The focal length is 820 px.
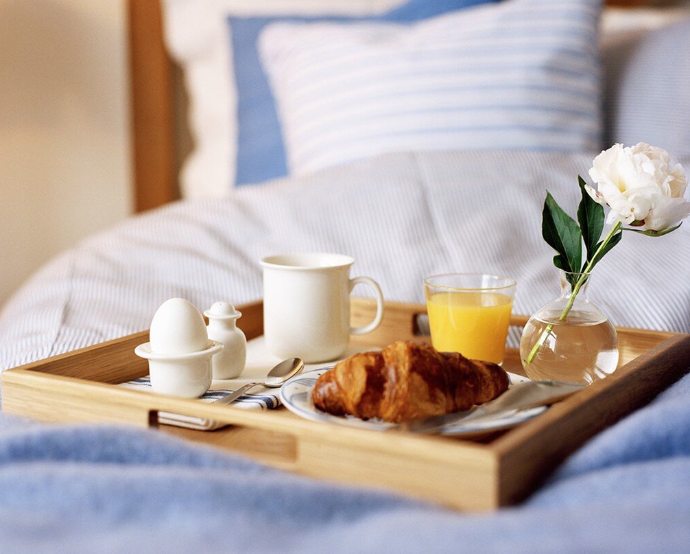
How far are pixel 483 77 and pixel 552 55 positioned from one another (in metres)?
0.15

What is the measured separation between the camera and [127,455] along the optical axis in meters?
0.58

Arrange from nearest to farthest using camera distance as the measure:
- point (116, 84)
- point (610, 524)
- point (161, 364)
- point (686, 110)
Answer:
point (610, 524)
point (161, 364)
point (686, 110)
point (116, 84)

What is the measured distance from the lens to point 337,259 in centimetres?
97

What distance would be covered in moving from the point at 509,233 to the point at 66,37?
5.53ft

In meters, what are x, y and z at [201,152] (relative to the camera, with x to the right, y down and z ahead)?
(-0.40, -0.35, 2.30)

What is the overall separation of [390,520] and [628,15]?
1.88 m

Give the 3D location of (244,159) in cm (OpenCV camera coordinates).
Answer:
(-25, -29, 204)

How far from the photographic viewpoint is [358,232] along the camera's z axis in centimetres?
129

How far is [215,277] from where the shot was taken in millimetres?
1215

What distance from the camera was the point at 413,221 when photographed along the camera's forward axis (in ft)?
4.22

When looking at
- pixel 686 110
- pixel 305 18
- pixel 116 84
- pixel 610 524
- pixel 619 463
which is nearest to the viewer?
pixel 610 524

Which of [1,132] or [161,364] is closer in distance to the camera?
[161,364]

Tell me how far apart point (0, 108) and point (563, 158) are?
163cm

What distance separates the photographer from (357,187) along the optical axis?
1.37 m

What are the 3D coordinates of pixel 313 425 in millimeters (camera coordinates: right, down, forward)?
(-23, 107, 590)

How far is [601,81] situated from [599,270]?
753mm

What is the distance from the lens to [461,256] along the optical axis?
1199 millimetres

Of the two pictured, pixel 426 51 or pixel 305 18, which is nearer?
pixel 426 51

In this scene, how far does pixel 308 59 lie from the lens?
174 centimetres

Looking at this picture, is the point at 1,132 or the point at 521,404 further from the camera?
the point at 1,132

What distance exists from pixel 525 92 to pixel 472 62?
0.39ft

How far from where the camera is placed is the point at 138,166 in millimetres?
2466
